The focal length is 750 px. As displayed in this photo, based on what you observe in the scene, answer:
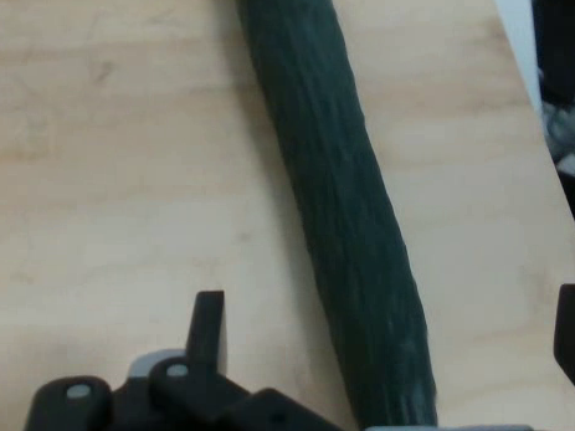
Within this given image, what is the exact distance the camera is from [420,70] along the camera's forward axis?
0.34m

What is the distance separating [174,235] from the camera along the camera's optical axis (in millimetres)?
275

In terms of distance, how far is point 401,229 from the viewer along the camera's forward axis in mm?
301

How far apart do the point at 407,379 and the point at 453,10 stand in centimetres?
19.3

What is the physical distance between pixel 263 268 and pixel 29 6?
0.472 feet

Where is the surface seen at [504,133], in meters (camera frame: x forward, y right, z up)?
(0.333, 0.095, 0.036)

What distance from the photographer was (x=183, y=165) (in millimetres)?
289

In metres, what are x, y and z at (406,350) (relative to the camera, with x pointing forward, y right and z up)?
(0.244, 0.039, -0.044)

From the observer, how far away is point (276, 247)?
28.3 centimetres

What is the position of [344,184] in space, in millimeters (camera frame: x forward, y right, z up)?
(271, 21, 11)

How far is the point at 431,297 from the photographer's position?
0.29 m

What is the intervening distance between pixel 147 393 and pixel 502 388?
17.8 cm

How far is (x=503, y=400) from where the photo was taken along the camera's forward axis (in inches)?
10.94

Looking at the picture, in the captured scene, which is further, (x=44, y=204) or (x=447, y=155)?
(x=447, y=155)

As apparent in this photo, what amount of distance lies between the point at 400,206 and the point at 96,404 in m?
0.20

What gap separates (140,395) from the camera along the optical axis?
13.9 cm

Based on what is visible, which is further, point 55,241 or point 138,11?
point 138,11

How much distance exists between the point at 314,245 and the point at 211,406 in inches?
5.99

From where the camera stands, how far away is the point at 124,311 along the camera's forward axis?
0.26m

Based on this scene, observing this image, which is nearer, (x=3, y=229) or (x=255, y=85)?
(x=3, y=229)

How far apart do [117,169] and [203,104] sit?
1.81 inches
